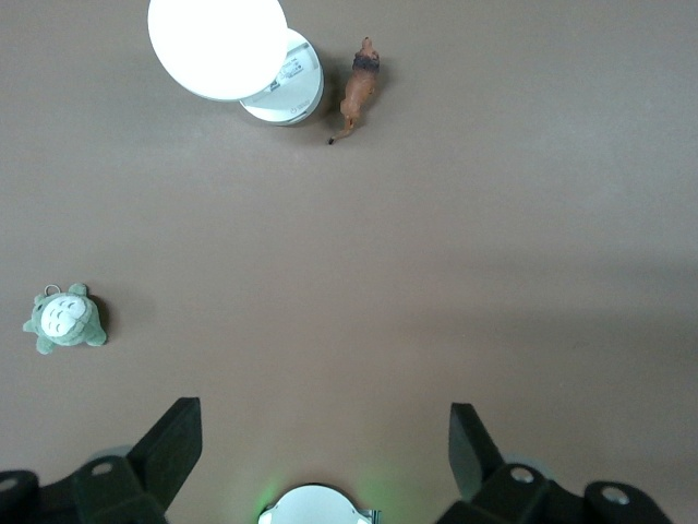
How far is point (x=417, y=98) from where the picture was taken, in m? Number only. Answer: 0.57
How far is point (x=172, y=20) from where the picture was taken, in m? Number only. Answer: 0.35
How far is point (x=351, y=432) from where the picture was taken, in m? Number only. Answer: 0.67
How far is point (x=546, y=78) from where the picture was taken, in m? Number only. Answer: 0.56
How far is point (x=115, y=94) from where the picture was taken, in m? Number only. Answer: 0.59
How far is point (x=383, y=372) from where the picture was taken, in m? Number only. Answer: 0.65
